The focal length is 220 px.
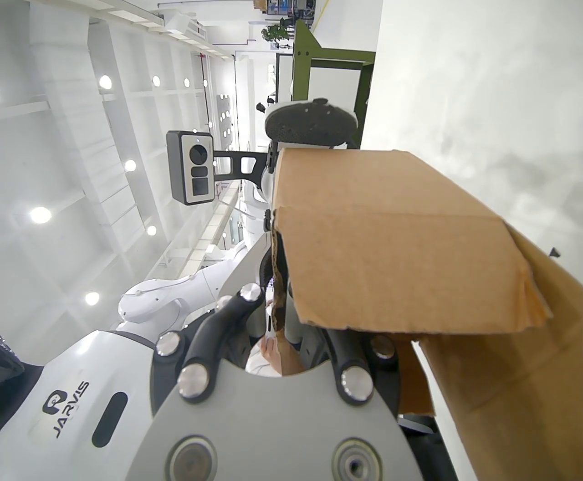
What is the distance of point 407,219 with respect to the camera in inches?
2.70

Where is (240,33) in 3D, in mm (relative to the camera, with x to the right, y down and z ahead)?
(-1138, -4721, 4859)

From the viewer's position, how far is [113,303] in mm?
3746

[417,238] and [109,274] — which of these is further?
[109,274]

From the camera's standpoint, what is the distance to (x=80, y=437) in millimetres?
235

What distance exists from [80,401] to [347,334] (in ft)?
1.339

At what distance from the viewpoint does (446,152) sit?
256mm

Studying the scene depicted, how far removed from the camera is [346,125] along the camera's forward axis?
131 mm

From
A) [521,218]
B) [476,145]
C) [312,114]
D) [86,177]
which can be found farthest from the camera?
[86,177]

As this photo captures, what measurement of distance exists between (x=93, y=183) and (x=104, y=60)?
6.886 feet

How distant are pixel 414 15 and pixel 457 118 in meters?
0.207

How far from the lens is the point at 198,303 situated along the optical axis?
50.6 centimetres

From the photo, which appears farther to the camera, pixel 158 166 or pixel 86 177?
pixel 158 166

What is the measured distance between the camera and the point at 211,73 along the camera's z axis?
5.624 m

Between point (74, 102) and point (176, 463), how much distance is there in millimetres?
4713

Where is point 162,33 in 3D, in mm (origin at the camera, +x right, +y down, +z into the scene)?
(-2521, -3987, 3981)

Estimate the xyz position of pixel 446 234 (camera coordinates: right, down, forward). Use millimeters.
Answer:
(49, 1, 65)

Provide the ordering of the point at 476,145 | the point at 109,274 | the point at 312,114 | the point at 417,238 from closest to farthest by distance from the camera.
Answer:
the point at 417,238, the point at 312,114, the point at 476,145, the point at 109,274

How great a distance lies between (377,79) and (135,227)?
484.9 cm

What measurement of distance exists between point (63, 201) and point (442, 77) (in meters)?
4.577

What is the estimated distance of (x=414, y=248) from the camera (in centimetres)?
6.5

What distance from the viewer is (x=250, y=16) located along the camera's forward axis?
3810mm
